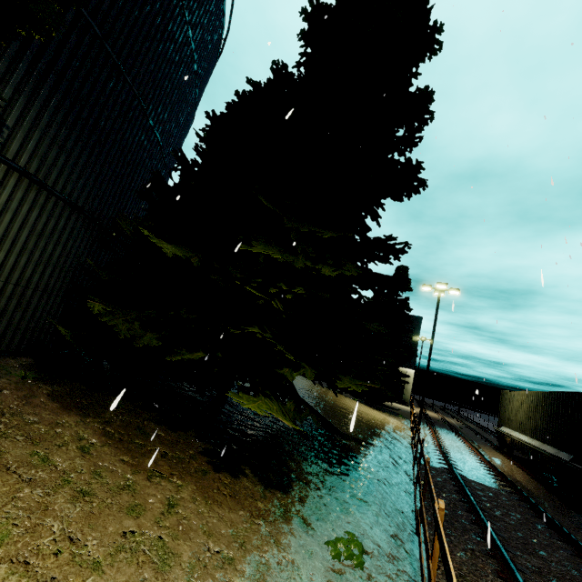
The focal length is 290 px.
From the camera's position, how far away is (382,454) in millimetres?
8922

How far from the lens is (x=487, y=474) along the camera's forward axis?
12.1 m

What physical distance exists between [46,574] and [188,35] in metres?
11.3

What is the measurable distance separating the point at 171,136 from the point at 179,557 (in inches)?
402

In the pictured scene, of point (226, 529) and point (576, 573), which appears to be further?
point (576, 573)

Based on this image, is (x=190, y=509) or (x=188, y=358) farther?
(x=188, y=358)

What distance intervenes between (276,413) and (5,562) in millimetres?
3173

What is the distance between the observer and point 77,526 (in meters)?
2.69

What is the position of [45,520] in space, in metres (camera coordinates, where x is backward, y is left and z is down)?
(-2.61, 2.20, 2.06)

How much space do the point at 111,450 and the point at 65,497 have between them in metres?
1.04

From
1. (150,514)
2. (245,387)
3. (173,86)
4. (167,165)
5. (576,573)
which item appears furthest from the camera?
(167,165)

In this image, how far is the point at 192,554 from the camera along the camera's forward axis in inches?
116

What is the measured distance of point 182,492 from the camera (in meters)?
3.75

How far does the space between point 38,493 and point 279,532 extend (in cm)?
275

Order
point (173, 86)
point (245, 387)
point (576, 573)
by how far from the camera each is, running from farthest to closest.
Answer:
1. point (173, 86)
2. point (576, 573)
3. point (245, 387)

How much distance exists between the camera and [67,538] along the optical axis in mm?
2541

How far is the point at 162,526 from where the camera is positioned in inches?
122

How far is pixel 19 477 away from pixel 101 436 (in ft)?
4.11

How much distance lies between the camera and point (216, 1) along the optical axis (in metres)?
9.42

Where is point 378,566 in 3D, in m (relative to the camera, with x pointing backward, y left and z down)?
(-3.94, -1.19, 3.74)

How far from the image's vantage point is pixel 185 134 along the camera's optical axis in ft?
36.1

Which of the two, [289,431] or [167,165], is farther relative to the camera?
[167,165]

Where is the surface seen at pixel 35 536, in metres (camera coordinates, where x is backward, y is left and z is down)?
(-2.44, 2.15, 2.06)
